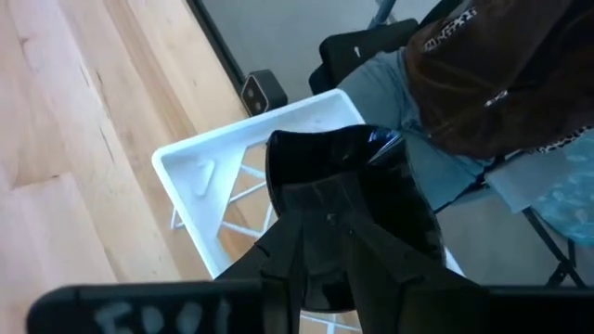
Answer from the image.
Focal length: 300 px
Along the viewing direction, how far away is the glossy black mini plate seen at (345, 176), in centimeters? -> about 19 centimeters
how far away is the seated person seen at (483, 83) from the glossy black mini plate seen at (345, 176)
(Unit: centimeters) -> about 56 centimeters
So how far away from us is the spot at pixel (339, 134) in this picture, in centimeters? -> about 17 centimeters
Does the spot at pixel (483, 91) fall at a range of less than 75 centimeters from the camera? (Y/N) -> Y
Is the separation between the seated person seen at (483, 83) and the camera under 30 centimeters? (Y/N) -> N
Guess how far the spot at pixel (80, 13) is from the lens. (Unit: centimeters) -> about 34 centimeters
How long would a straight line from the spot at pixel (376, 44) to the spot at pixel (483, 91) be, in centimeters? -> about 35 centimeters
